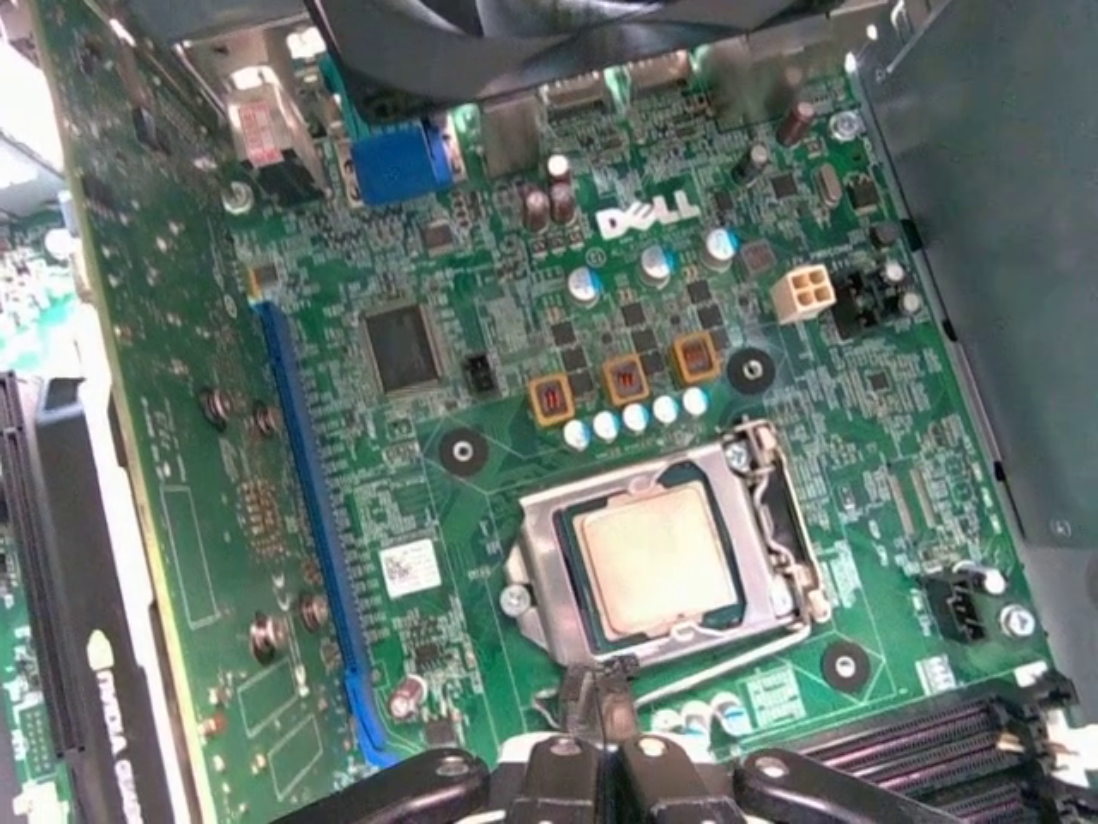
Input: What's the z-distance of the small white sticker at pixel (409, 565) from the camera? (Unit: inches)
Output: The depth of the small white sticker at pixel (409, 565) is 6.5 in.
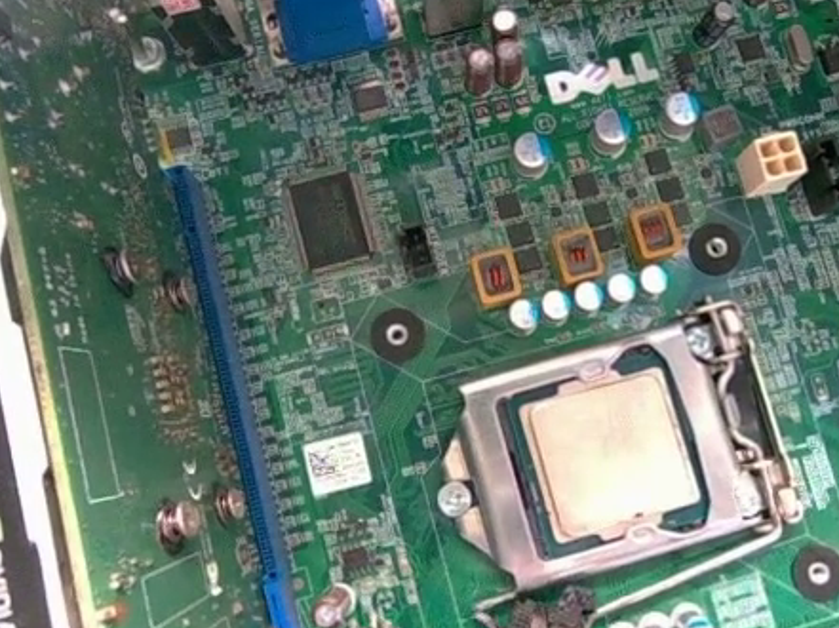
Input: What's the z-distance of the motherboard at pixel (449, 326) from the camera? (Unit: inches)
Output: The depth of the motherboard at pixel (449, 326) is 6.6 in.
